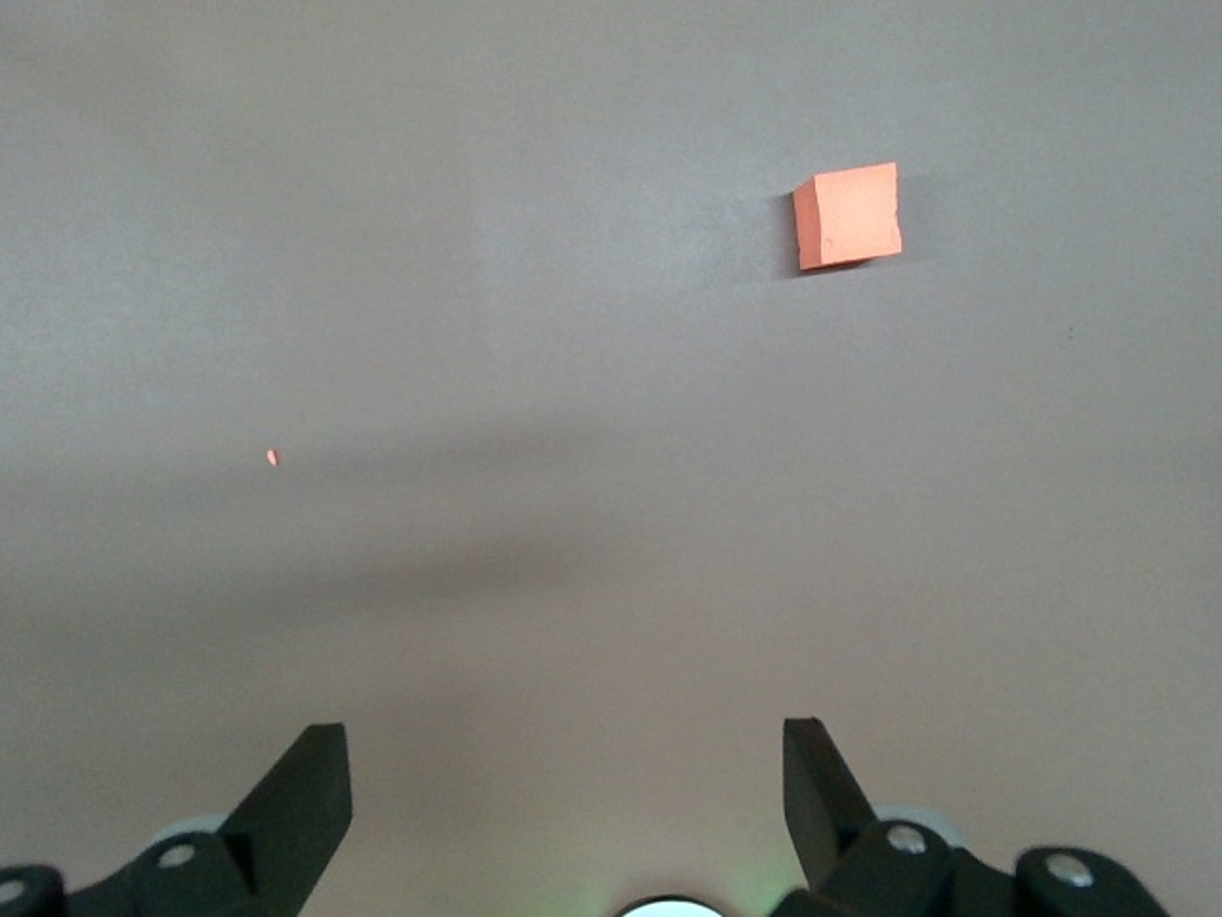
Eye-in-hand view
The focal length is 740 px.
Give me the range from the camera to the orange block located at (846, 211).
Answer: Around 53.1 cm.
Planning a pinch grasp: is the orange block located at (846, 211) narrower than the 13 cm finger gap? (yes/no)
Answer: Yes.
